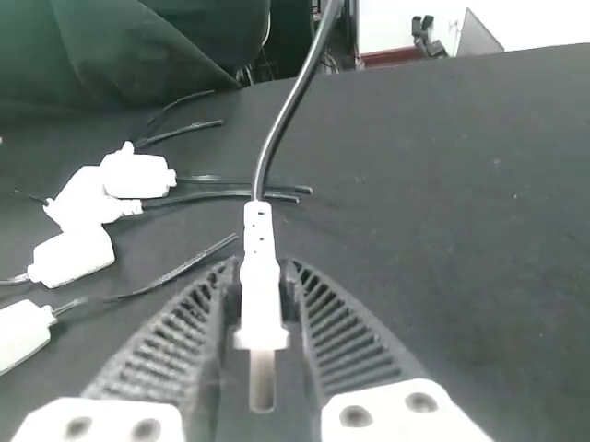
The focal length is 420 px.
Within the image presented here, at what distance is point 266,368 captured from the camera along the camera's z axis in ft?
0.367

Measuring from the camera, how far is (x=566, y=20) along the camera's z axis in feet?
2.627

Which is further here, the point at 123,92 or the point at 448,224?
the point at 123,92

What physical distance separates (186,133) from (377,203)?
0.195 metres

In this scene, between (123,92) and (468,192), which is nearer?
(468,192)

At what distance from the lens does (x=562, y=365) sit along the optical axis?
0.660 ft

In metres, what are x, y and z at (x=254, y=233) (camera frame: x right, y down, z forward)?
(-0.012, 0.006, 0.139)

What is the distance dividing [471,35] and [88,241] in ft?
3.733

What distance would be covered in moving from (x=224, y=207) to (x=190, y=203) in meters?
0.030

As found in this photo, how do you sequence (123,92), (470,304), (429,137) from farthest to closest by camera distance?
(123,92) → (429,137) → (470,304)

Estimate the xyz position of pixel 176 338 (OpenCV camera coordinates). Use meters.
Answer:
(-0.026, 0.028, 0.095)

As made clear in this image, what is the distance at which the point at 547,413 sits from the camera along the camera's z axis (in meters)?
0.189

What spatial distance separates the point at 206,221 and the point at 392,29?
4.514 feet

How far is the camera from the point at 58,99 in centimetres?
42.3

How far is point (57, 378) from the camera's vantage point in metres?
0.244

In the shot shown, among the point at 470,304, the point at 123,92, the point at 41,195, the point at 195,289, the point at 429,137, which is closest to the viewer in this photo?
the point at 195,289

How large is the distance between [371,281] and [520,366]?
8.5 cm

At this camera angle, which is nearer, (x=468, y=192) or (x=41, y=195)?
(x=468, y=192)

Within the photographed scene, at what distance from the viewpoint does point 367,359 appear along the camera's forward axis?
0.092 m

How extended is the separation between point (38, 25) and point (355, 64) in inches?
52.17

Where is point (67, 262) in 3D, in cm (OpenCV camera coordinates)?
(-15.2, 3.3, 28.7)

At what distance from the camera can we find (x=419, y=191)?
28.9 cm

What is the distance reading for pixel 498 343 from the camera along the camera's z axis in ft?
0.701
